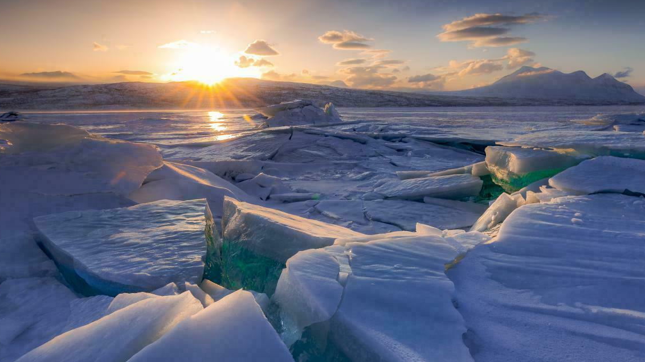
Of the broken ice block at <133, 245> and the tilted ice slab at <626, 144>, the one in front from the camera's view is the broken ice block.
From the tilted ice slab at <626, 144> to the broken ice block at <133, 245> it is four hundred fifty-five centimetres.
